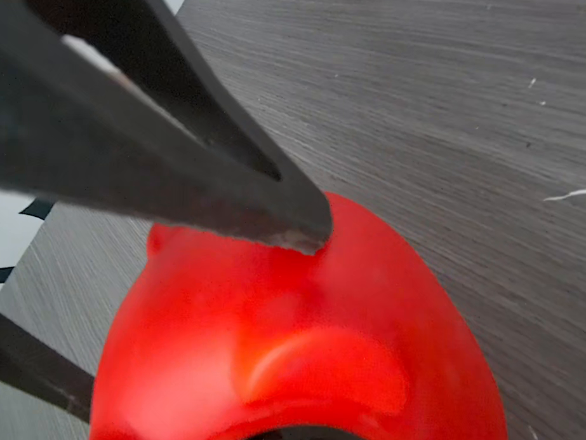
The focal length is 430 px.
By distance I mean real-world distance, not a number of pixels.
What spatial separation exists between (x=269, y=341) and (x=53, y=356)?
0.10m

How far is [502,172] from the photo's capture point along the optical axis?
0.18 m

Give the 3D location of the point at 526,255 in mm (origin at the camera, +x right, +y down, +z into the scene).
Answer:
(91, 13, 162)

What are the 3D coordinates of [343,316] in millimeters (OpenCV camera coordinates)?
(9, 16, 76)

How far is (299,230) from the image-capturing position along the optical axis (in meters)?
0.08

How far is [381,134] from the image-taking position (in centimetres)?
23.3

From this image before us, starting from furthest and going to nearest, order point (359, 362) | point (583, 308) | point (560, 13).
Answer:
point (560, 13), point (583, 308), point (359, 362)

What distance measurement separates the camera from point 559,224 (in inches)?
6.29

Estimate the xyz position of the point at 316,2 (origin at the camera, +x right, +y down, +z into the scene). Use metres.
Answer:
(0.018, -0.149, 0.325)

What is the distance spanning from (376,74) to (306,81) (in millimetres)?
56

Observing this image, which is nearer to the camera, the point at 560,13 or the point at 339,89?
the point at 560,13

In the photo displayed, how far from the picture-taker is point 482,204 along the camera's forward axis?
182mm

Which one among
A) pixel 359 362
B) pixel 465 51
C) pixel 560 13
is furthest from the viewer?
pixel 465 51

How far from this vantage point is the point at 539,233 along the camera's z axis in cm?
16.3

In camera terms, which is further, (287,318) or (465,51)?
(465,51)

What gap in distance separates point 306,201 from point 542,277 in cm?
11.9

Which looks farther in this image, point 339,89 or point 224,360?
point 339,89

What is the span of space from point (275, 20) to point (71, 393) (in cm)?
29.6

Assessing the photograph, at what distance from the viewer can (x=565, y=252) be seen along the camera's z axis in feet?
0.51

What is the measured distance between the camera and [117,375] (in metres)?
0.08

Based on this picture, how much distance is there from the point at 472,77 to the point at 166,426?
0.20 meters

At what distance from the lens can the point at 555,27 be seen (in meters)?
0.20

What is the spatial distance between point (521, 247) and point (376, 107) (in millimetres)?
114
